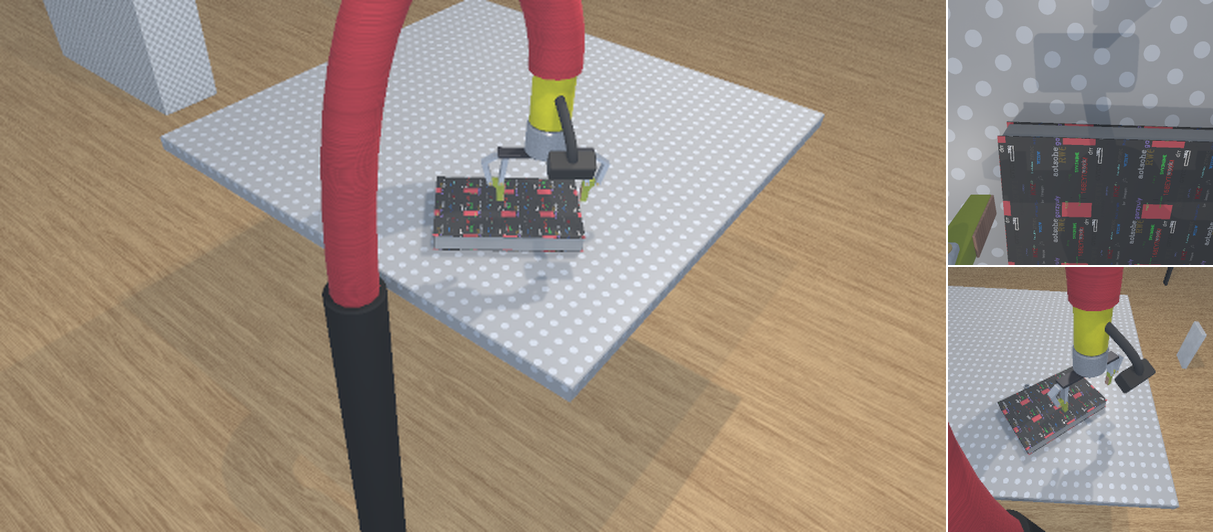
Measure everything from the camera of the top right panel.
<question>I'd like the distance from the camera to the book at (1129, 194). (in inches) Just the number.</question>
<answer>8</answer>
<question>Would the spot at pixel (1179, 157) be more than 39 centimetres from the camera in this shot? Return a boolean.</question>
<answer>False</answer>
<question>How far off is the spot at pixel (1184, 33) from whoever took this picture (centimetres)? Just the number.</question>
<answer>19</answer>
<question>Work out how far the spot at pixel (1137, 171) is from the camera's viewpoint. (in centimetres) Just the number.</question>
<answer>20</answer>
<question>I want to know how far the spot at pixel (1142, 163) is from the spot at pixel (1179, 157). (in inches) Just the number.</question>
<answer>1</answer>
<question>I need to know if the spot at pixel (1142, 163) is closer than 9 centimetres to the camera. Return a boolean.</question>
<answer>False</answer>
